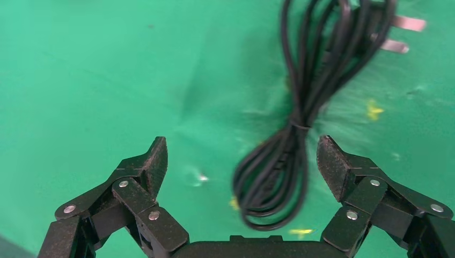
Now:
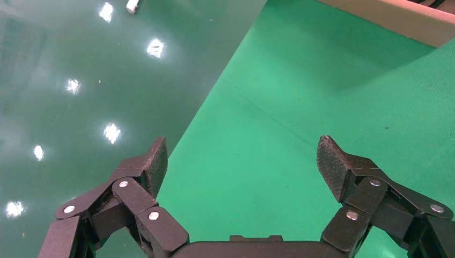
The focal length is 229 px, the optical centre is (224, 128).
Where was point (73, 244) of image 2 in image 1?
on the gripper
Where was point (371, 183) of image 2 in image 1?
on the gripper
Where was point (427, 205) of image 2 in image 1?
on the gripper
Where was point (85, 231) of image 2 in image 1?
on the gripper
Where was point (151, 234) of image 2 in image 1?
on the gripper
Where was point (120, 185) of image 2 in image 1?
on the gripper
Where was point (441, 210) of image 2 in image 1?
on the gripper
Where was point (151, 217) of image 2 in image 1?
on the gripper
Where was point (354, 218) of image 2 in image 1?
on the gripper
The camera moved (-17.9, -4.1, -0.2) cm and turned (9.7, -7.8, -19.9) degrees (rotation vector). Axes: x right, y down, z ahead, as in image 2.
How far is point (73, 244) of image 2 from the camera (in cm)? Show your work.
Match in image 1: it moves with the camera, so can't triangulate
Estimated depth ~ 7.6 cm
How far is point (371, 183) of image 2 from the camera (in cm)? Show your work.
Match in image 1: it moves with the camera, so can't triangulate
Estimated depth ~ 10.3 cm
